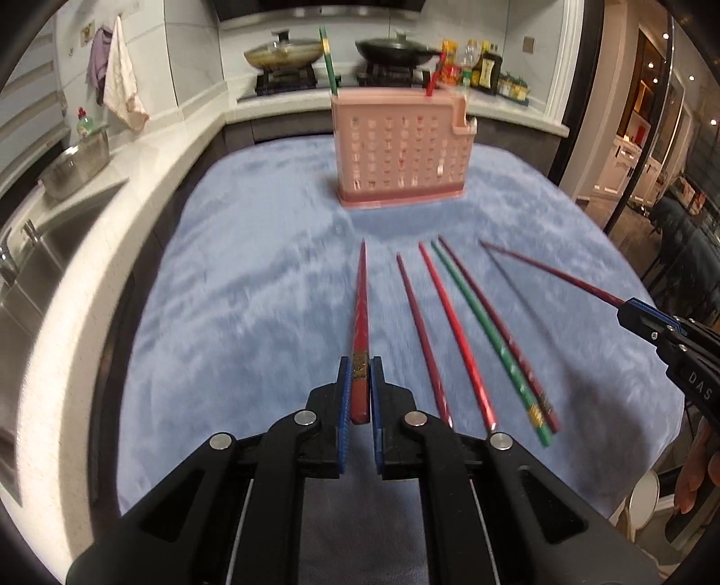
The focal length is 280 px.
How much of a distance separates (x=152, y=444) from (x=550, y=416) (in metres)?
0.333

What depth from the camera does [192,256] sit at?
298 mm

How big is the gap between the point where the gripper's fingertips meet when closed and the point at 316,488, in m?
0.107

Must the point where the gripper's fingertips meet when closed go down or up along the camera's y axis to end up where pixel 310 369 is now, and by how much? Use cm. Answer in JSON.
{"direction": "down", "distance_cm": 2.6}

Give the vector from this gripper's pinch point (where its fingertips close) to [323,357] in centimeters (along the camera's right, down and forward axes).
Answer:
(-2.9, 1.8, 8.6)

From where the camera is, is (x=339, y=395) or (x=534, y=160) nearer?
(x=339, y=395)

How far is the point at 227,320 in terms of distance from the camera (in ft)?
0.769

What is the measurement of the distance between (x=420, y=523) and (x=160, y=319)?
0.994ft

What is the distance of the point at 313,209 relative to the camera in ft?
1.144

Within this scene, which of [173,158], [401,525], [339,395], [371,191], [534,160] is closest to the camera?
[339,395]

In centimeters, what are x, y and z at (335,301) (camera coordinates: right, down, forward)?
(-2.2, 0.8, 25.3)

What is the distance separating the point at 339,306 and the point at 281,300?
5.6 centimetres

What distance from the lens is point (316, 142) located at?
0.517 meters

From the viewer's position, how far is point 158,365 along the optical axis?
0.655 ft

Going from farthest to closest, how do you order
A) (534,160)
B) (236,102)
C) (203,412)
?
(534,160) → (236,102) → (203,412)

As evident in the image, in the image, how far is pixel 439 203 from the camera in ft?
1.178

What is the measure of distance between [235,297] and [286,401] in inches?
4.76

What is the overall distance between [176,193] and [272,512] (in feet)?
1.765

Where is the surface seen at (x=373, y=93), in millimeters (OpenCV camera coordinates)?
(16, -251, 285)

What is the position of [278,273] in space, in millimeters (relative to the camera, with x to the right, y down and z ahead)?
(-84, -19, 275)

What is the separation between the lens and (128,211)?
28.8 centimetres

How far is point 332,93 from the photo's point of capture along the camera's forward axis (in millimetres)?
272

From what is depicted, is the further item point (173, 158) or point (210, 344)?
point (173, 158)

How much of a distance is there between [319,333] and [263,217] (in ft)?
0.642

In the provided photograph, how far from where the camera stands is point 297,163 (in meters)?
0.451

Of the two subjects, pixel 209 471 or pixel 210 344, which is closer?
pixel 209 471

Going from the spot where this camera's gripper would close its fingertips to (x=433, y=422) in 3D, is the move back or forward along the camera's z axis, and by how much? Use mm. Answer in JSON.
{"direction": "back", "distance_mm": 58}
